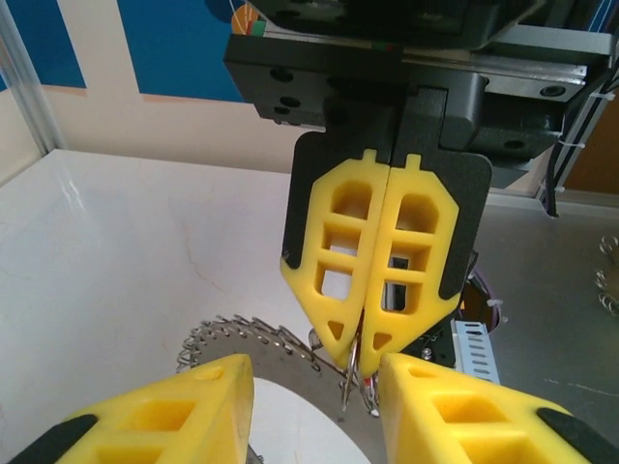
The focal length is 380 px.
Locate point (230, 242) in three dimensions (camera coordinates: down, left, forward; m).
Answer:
(0.017, 0.125, 0.599)

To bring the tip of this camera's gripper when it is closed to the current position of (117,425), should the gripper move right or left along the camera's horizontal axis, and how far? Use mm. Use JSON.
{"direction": "left", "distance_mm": 34}

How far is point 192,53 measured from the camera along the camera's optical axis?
0.668 m

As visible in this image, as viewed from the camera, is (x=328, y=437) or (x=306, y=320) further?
(x=306, y=320)

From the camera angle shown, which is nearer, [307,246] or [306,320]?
[307,246]

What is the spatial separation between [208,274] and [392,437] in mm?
493

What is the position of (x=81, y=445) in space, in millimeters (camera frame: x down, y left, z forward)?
(33, 36, 59)

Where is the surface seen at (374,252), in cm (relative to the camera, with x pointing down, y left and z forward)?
(0.6, -1.8, 10.4)

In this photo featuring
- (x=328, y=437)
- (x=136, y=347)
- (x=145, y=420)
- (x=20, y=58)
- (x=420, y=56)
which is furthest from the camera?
(x=20, y=58)

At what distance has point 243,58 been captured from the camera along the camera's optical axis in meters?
0.103

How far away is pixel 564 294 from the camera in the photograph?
1.758ft

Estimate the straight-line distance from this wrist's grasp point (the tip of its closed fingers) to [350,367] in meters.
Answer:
0.021

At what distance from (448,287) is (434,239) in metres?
0.014

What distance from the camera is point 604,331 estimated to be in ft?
1.601

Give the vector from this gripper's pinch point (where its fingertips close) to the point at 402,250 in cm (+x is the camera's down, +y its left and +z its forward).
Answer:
(-2.9, -2.4, 1.2)

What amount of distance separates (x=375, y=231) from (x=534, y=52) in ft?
0.200

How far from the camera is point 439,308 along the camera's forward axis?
4.10 inches

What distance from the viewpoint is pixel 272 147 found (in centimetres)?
75.7

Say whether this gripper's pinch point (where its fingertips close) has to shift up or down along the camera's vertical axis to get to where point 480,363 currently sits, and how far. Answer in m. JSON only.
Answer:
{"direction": "down", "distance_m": 0.122}

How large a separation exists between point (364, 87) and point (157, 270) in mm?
513

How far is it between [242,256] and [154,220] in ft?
0.582

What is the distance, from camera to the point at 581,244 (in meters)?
0.620

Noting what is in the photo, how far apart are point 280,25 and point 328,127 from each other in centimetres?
3.0

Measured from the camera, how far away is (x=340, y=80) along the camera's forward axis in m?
0.102

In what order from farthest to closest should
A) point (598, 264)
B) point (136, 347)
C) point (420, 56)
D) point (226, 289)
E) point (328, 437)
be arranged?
point (598, 264) → point (226, 289) → point (136, 347) → point (328, 437) → point (420, 56)

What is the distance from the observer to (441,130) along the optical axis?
0.097 metres

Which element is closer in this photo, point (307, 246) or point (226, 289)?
point (307, 246)
